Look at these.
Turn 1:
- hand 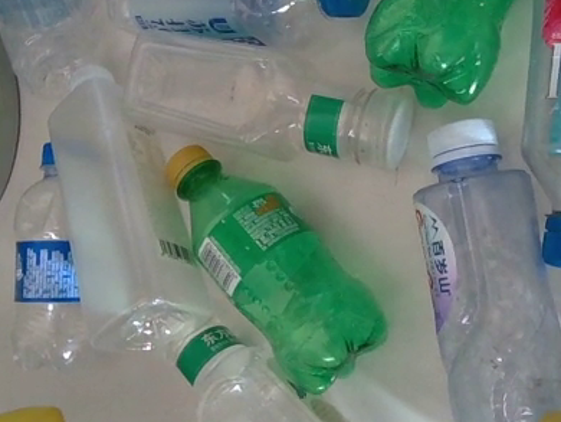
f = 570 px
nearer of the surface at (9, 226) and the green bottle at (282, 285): The green bottle at (282, 285).
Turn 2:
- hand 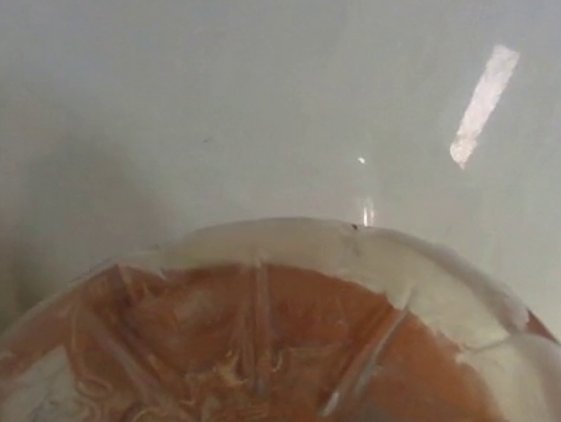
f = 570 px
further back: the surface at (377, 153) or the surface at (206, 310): The surface at (377, 153).
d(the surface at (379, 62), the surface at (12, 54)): 4.9 cm.
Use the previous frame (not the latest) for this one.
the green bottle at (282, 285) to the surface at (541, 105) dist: 14.5 cm.
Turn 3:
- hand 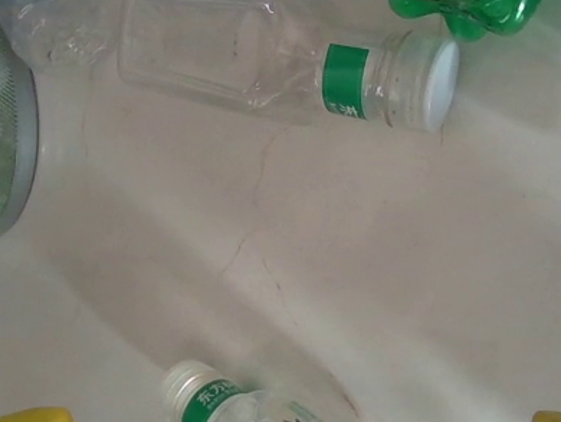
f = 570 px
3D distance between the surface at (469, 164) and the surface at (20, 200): 36.4 cm.
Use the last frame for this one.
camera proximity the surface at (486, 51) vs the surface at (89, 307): The surface at (486, 51).
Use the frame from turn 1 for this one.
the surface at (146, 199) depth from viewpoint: 32.2 cm.
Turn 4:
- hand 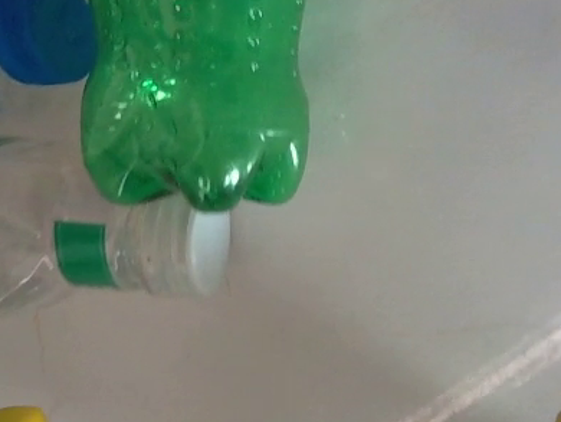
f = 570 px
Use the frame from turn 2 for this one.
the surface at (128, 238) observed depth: 8.6 cm.
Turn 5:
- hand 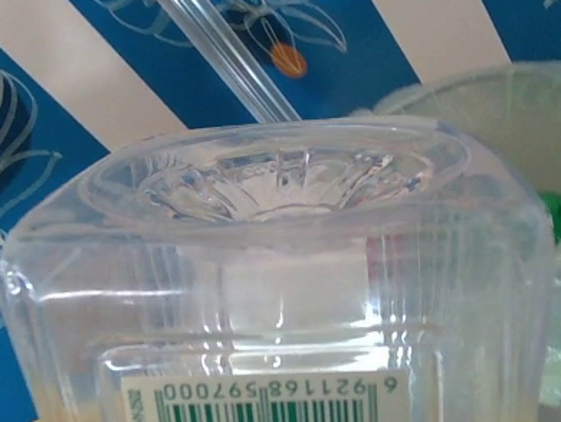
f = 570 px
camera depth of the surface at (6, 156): 68.2 cm.
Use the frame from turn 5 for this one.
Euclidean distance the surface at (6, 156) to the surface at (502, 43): 58.3 cm.
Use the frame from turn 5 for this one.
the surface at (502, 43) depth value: 60.9 cm.
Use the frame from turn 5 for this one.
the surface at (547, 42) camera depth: 57.8 cm.
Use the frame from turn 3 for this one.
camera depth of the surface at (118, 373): 41.7 cm.
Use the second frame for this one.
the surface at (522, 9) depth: 7.8 cm.
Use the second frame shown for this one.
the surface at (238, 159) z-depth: 8.2 cm.
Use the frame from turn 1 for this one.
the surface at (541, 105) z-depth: 23.7 cm.
